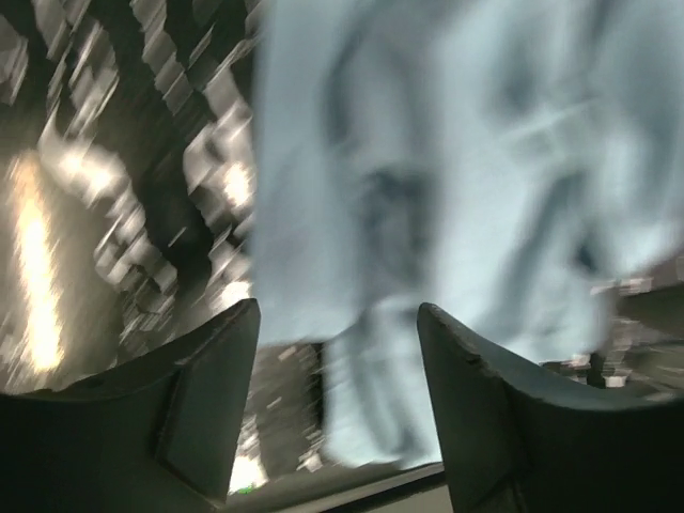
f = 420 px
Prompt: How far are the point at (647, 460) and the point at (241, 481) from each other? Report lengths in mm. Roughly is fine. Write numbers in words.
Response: two hundred thirty-three millimetres

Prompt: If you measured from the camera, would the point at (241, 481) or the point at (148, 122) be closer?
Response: the point at (148, 122)

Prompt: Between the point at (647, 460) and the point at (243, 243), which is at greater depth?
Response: the point at (243, 243)

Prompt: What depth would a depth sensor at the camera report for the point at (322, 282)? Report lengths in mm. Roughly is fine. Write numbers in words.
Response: two hundred one millimetres

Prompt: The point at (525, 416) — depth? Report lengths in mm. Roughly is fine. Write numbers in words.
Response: sixty-five millimetres

